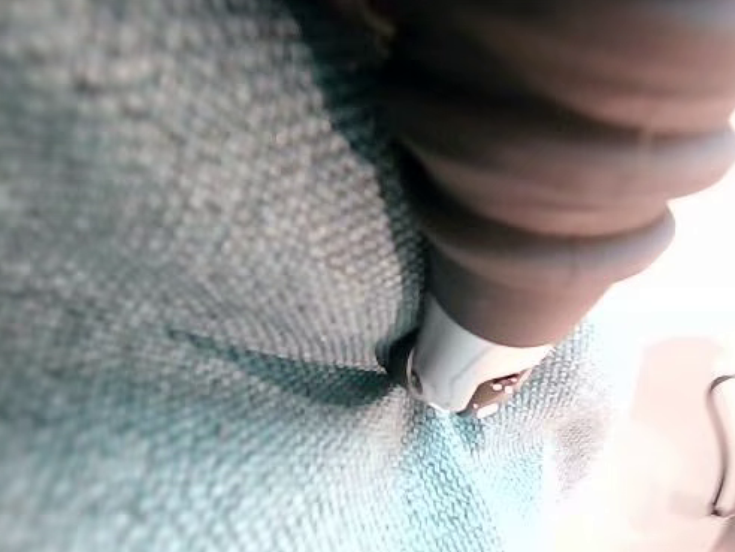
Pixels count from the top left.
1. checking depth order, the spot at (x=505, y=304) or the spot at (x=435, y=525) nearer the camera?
The spot at (x=505, y=304).
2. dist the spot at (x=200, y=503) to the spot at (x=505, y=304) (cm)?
5.3 centimetres.
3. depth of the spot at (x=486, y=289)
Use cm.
7.0 centimetres.
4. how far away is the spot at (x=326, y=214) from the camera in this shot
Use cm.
6.4 centimetres.
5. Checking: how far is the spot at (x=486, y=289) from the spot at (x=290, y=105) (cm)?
3.8 centimetres.
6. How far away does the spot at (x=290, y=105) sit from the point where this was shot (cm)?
5.8 centimetres.
